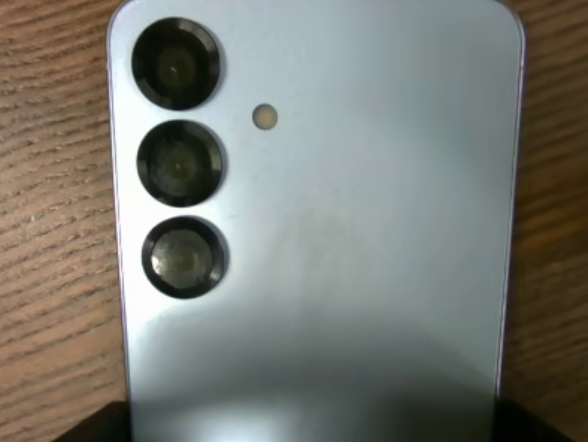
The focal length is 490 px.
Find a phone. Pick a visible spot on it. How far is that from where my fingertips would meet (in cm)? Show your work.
Where the fingertips would meet: pixel (309, 428), depth ≈ 9.5 cm
Phone: pixel (315, 108), depth ≈ 8.2 cm
Ahead = object depth - fingertip depth = 8.2 - 9.5 = -1.3 cm
Right of the fingertips ≈ 0.1 cm
Down from the fingertips ≈ -5.9 cm
Total distance = sqrt(ahead^2 + right^2 + down^2) = sqrt((-1.3)^2 + 0.1^2 + (-5.9)^2) = 6.0 cm
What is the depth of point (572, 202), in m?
0.095
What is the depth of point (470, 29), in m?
0.082
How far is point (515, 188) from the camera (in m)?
0.094
